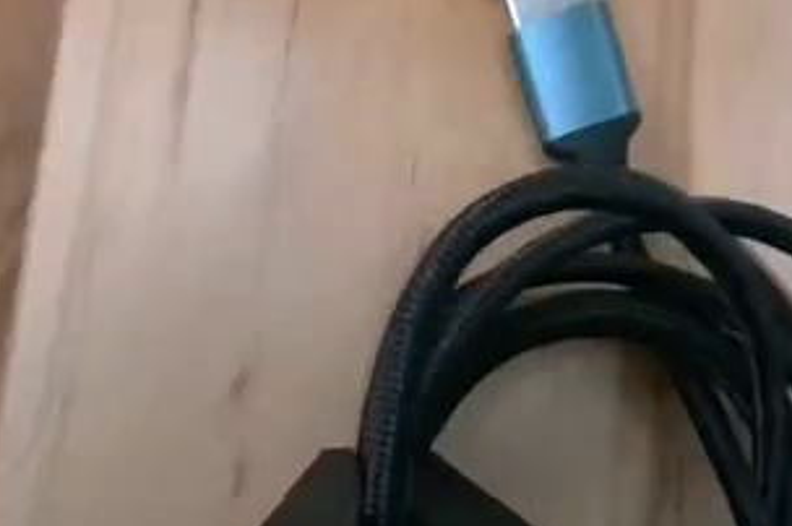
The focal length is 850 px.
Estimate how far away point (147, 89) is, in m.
0.119
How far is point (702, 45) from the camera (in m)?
0.140
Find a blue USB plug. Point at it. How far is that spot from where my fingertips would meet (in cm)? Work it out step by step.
Where the fingertips would meet: at (396, 496), depth ≈ 11.0 cm
Blue USB plug: at (561, 35), depth ≈ 12.4 cm
Forward = object depth − fingertip depth = 12.4 − 11.0 = 1.4 cm
Right of the fingertips ≈ 2.6 cm
Down from the fingertips ≈ -6.5 cm
Total distance = √(forward² + right² + down²) = √(1.4² + 2.6² + (-6.5)²) = 7.1 cm
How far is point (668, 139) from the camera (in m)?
0.137
